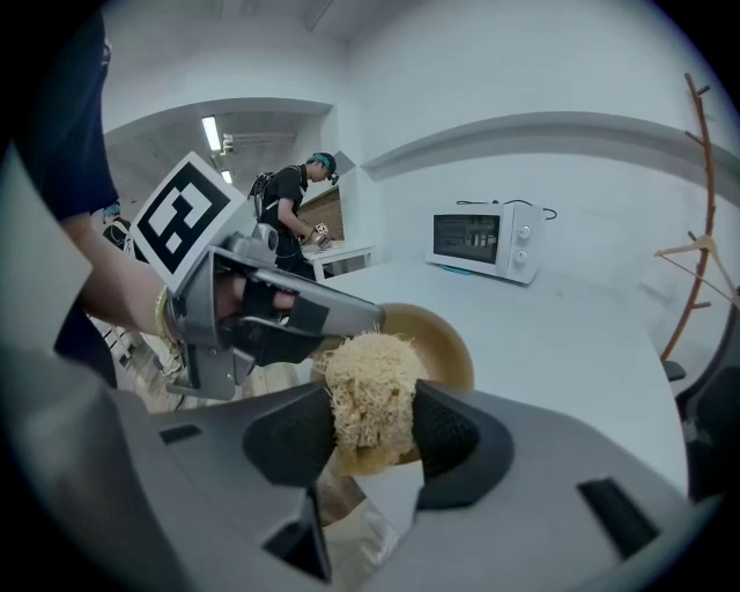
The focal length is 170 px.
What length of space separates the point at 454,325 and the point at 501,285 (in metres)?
0.309

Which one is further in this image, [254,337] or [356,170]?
[356,170]

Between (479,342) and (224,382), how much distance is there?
35.0 centimetres

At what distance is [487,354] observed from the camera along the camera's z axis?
253 millimetres

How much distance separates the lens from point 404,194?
1278 mm

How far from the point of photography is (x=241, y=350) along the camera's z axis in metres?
0.108

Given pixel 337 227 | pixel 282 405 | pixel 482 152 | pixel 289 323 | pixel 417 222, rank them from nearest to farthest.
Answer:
pixel 282 405 < pixel 289 323 < pixel 482 152 < pixel 417 222 < pixel 337 227

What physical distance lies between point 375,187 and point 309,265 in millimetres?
942

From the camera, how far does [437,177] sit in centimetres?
101.6

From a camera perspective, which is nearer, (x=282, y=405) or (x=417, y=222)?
(x=282, y=405)

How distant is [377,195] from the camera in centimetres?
151.1

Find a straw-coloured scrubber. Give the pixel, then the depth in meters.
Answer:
[371,385], 0.085 meters

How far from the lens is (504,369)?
0.217 meters

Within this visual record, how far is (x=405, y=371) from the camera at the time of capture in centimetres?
9.1

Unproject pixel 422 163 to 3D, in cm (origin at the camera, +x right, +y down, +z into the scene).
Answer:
(34.6, -94.2, 106.0)

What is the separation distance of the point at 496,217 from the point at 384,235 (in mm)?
1213

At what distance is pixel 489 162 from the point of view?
732 millimetres

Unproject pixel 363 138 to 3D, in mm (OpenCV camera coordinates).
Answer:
(-92, -1339, 1198)
